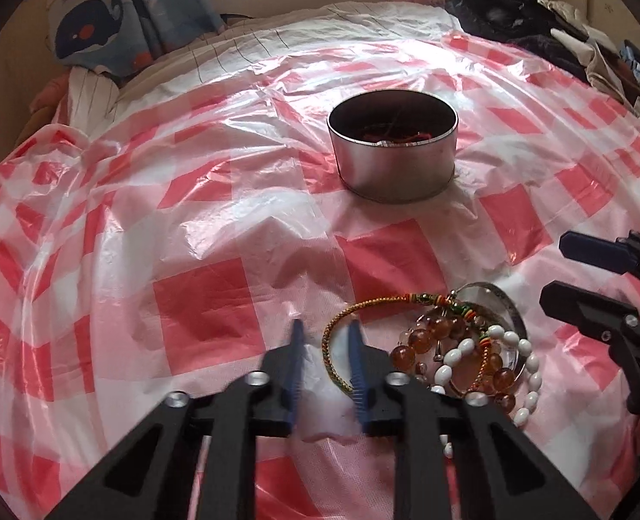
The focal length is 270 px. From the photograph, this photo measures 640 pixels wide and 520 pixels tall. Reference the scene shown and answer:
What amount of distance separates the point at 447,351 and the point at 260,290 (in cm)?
10.2

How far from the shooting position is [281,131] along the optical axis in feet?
0.747

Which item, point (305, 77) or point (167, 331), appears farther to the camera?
point (305, 77)

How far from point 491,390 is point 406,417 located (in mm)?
73

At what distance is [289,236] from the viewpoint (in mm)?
150

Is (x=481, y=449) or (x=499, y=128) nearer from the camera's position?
(x=481, y=449)

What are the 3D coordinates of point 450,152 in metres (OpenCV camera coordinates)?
(0.090, -0.075, 0.157)

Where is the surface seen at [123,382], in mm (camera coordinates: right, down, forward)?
(-109, 67, 105)

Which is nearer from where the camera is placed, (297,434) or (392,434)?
(392,434)

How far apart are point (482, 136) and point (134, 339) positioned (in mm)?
316

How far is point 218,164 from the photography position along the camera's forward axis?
0.196 meters

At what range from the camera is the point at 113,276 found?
13.7 centimetres

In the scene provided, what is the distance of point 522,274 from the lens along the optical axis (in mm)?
136

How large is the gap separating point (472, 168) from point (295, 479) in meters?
0.240

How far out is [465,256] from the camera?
5.74 inches

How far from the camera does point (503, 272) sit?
0.138m

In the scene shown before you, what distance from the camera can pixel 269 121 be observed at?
0.232 m

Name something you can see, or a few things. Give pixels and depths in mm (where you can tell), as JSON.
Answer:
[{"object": "red-and-white checked plastic sheet", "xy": [195, 304], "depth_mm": 133}, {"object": "amber bead bracelet", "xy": [428, 347]}, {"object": "round metal tin", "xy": [393, 167], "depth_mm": 158}, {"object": "white bead string", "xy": [458, 352]}, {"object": "silver bangle", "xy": [507, 300]}, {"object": "gold cord bracelet", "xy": [367, 304]}]
